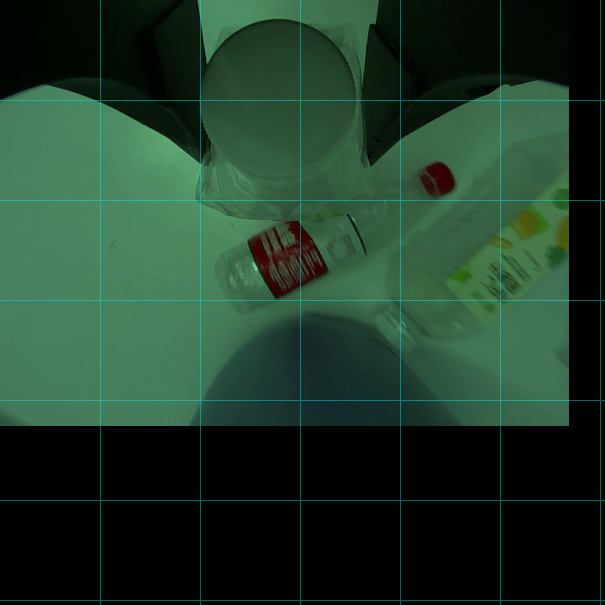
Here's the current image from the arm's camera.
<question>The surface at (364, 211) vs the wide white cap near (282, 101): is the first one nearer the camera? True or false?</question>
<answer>false</answer>
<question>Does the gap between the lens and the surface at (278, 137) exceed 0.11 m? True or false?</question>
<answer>false</answer>
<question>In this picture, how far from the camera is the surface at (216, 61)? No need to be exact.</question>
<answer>That's 0.09 m.</answer>
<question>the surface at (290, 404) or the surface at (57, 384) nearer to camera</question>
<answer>The closer one is the surface at (290, 404).</answer>
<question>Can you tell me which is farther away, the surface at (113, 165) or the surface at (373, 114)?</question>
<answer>Looks like the surface at (113, 165).</answer>
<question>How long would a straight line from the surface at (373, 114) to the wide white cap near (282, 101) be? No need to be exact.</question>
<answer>My estimate is 0.04 m.</answer>
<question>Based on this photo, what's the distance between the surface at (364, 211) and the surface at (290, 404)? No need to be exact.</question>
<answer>approx 0.17 m</answer>
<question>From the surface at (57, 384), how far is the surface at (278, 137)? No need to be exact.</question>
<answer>They're about 0.42 m apart.</answer>
